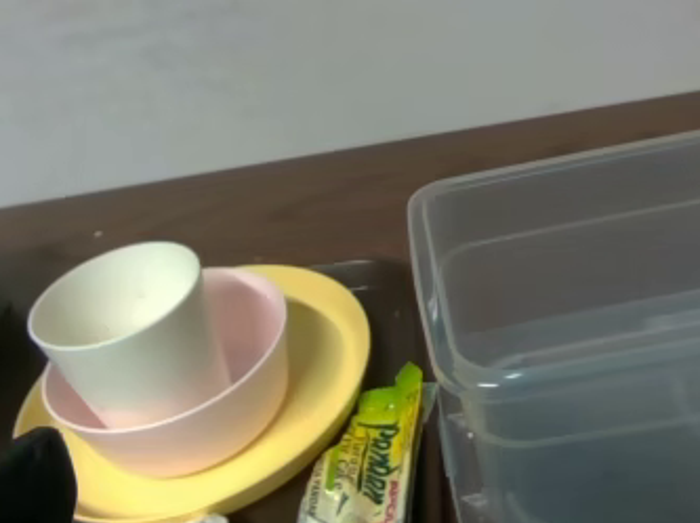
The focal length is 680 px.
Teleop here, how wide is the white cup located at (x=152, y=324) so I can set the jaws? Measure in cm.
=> 6.4cm
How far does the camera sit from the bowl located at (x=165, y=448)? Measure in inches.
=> 11.6in
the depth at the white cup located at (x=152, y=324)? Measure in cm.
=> 27.5cm
